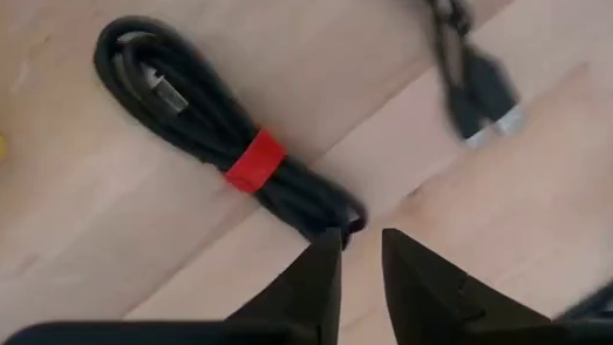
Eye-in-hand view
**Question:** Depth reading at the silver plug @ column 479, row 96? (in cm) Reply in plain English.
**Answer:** It's about 17.3 cm away.

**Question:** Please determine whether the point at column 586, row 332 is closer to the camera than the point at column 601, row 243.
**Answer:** Yes

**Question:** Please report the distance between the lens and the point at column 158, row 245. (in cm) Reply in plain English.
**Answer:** Approximately 19.5 cm.

